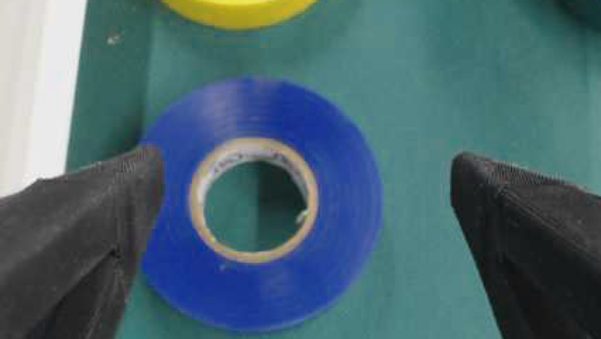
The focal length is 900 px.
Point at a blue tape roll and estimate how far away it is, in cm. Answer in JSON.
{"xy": [234, 123], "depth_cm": 26.4}
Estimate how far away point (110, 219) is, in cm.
12.2
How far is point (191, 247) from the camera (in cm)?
25.4
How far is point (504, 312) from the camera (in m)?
0.137
